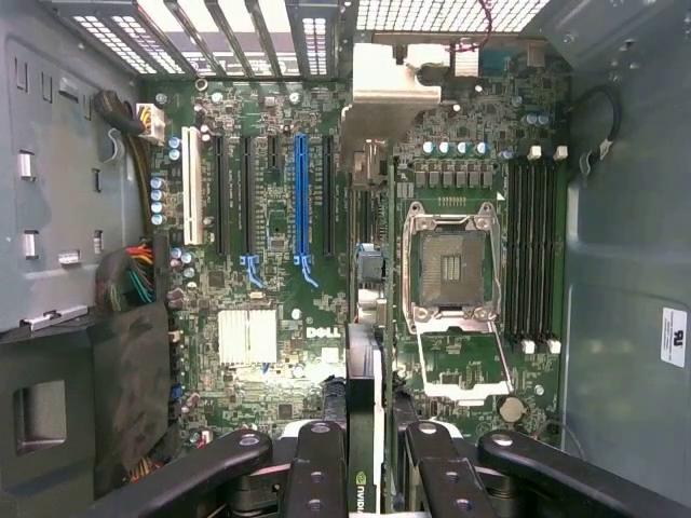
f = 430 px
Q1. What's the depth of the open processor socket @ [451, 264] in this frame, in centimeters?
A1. About 33.1 cm from the camera.

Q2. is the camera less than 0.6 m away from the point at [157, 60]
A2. Yes

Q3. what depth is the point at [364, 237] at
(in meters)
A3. 0.327 m.

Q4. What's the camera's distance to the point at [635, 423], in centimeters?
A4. Roughly 25.4 cm from the viewpoint.

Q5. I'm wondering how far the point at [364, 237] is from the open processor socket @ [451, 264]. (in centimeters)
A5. Straight line: 7.1 cm.

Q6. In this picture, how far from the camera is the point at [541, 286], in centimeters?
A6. The point at [541, 286] sits about 33.4 cm away.

